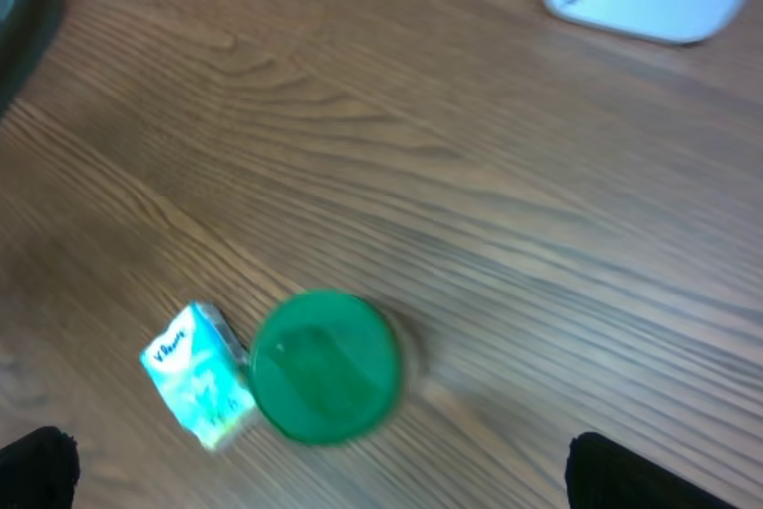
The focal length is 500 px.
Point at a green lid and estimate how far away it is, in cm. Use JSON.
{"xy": [327, 368], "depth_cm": 20.8}
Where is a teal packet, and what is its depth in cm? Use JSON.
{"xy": [193, 359], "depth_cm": 28.9}
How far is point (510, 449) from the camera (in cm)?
25.7
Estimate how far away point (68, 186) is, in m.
0.38
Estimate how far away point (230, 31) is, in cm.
35.7
